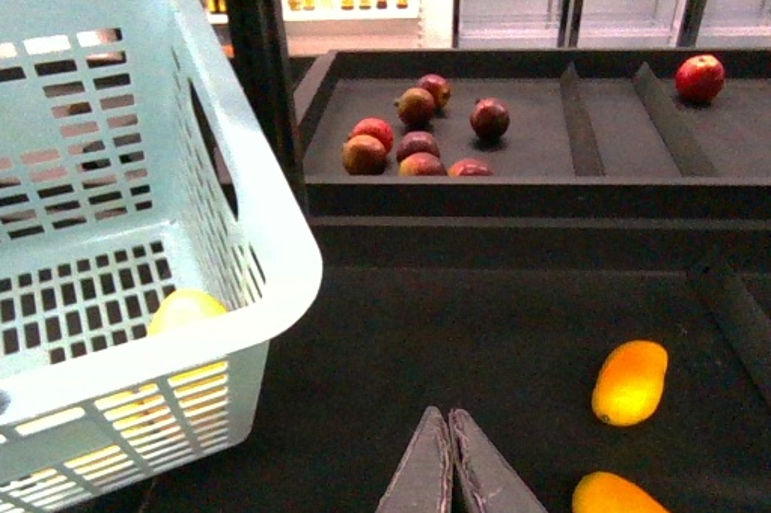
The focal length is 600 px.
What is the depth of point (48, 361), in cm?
39.4
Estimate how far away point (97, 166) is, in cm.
42.2
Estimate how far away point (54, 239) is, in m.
0.444
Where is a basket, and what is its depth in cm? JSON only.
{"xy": [70, 199], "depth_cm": 42.9}
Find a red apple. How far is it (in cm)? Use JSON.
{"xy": [699, 78], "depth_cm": 122.4}
